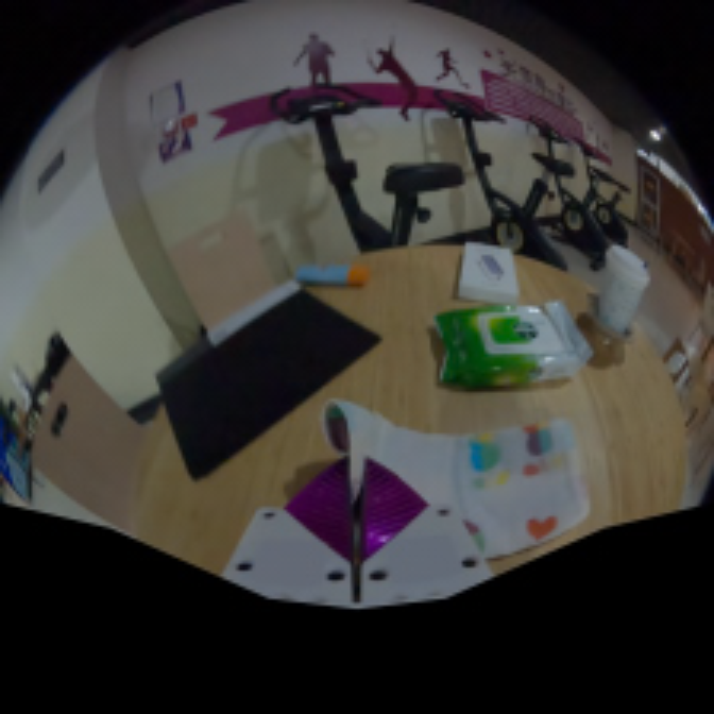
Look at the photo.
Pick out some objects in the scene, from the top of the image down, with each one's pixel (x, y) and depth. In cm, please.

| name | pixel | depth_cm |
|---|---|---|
| black exercise bike | [441, 176] | 72.3 |
| black exercise bike | [514, 224] | 153.7 |
| white box | [489, 272] | 44.5 |
| blue and orange tube | [339, 275] | 51.7 |
| green wet wipes pack | [486, 345] | 31.6 |

